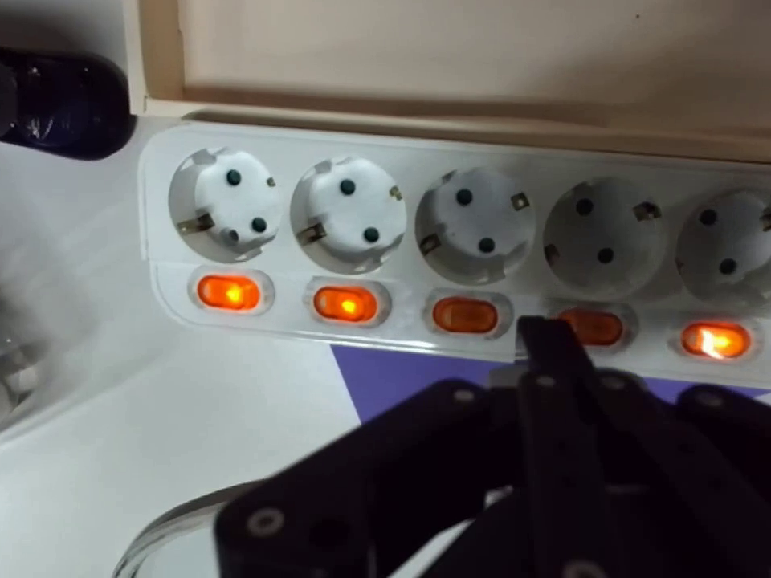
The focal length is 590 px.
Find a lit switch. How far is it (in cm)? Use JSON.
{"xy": [715, 339], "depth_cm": 19.6}
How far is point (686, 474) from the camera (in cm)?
9.1
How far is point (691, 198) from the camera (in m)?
0.187
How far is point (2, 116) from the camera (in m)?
0.189
